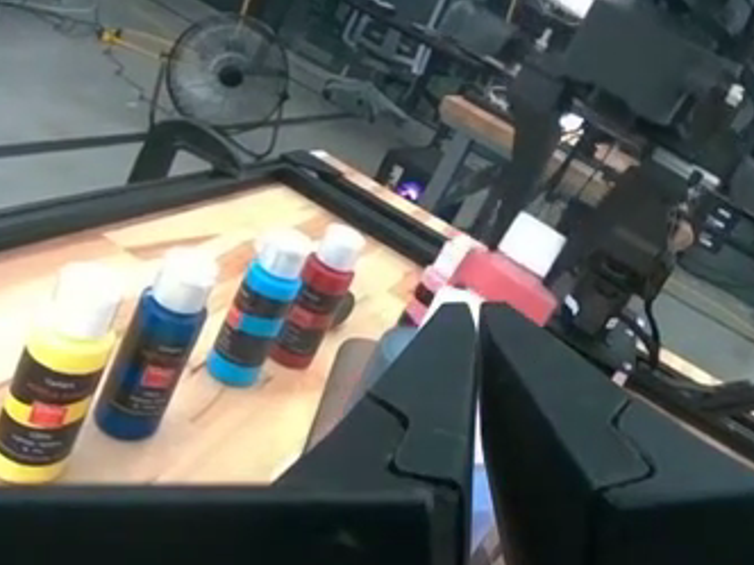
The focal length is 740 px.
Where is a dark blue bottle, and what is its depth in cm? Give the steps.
Position in the image: (171, 316)
Edges: (119, 436), (198, 250)
Apparent size = √((198 − 119)² + (436 − 250)²) = 202 px
Actual size ≈ 10.3 cm
Depth = focal length × actual size ÷ apparent size = 740 × 10.3 ÷ 202 = 37.7 cm
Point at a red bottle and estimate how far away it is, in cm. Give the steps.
Position in the image: (328, 277)
Edges: (282, 365), (351, 227)
Apparent size = √((351 − 282)² + (365 − 227)²) = 154 px
Actual size ≈ 10.6 cm
Depth = focal length × actual size ÷ apparent size = 740 × 10.6 ÷ 154 = 50.9 cm
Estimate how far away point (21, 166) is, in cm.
238.9
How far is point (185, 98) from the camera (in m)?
3.356
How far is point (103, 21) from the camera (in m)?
4.072
